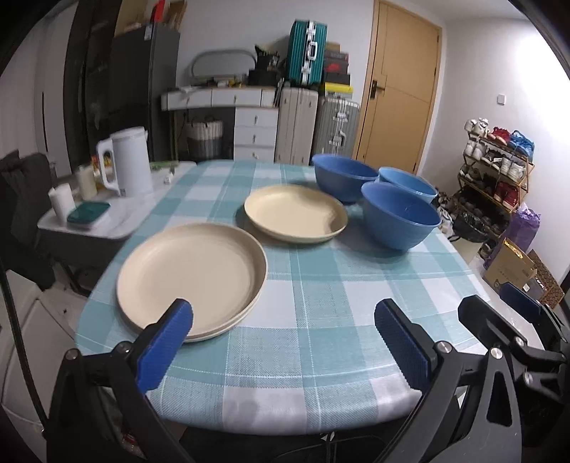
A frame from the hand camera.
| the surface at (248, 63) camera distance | 1543 mm |
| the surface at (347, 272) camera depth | 318 mm |
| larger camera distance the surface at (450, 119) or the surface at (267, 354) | the surface at (450, 119) |
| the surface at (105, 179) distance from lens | 525 mm |
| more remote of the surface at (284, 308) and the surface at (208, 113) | the surface at (208, 113) |
